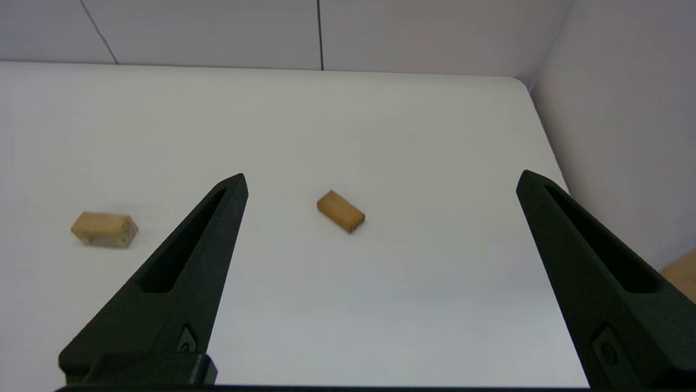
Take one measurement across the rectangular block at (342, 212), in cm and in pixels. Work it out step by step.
Actual size ≈ 6.0 cm
Edge pixels: (322, 197), (359, 225)
Apparent size = √((359 - 322)² + (225 - 197)²) = 46 px
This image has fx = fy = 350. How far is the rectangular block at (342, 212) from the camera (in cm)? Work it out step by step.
Distance from the camera = focal length × actual size / apparent size = 350 × 6.0 / 46 = 45.7 cm
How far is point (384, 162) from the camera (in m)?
0.509
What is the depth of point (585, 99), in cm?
48.1
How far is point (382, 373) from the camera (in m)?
0.341
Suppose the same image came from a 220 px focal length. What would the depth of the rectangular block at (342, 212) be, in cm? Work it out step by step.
Distance from the camera = focal length × actual size / apparent size = 220 × 6.0 / 46 = 28.7 cm
